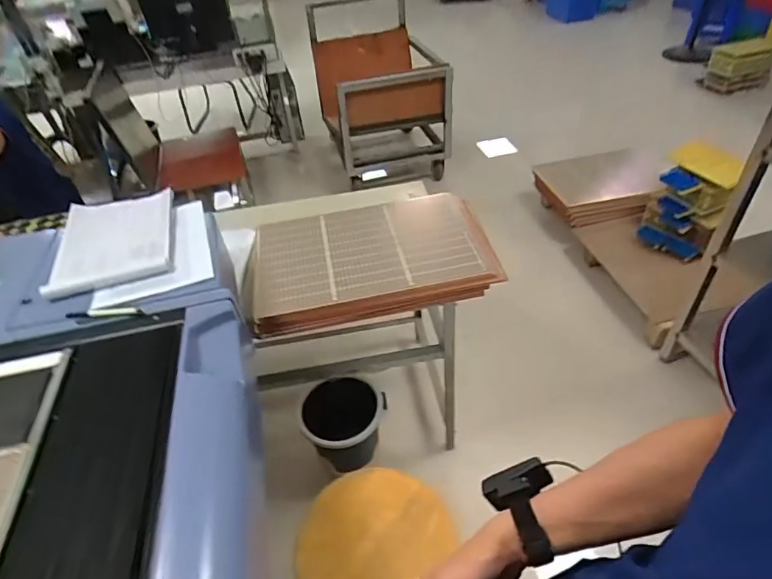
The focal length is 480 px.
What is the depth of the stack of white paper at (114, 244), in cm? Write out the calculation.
Edges: (39, 288), (173, 263)
Physical size: about 27.0 cm
Size in pixels = sqrt((173 - 39)^2 + (288 - 263)^2) = 136 px
Depth = focal length * physical size / size in pixels = 480 * 27.0 / 136 = 95.3 cm
